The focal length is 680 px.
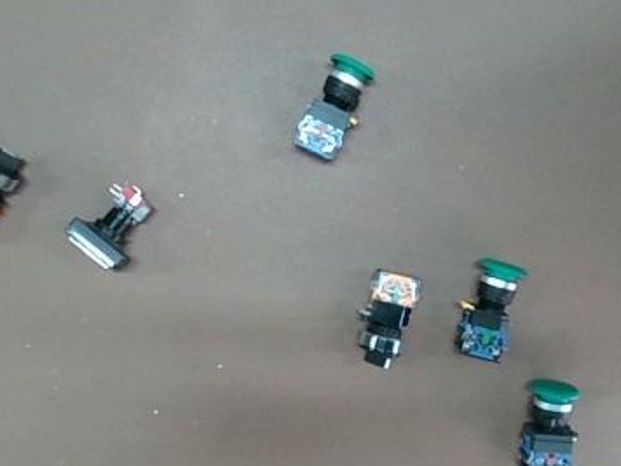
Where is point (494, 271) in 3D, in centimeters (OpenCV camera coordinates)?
(14.7, 3.1, 54.5)

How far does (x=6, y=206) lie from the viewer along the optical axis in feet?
1.820

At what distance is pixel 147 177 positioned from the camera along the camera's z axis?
556 millimetres

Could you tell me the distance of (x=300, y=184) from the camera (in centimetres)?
55.9

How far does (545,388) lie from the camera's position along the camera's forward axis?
55.2 cm

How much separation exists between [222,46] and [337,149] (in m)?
0.125

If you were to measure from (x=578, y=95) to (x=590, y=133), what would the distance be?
3.3 cm

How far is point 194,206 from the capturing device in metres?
0.558

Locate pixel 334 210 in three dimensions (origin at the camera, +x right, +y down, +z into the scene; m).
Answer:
(0.019, -0.018, 0.560)

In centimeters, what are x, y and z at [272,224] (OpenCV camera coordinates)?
(-3.1, -0.7, 55.9)

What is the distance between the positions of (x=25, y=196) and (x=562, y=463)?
0.494 meters

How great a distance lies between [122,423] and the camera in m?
0.562

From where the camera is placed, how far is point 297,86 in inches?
21.91

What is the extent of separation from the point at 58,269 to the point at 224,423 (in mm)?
190

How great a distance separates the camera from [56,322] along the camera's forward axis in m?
0.559

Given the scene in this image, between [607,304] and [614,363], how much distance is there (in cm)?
5.1

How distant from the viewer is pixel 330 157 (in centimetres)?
54.0

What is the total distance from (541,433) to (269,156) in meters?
0.318
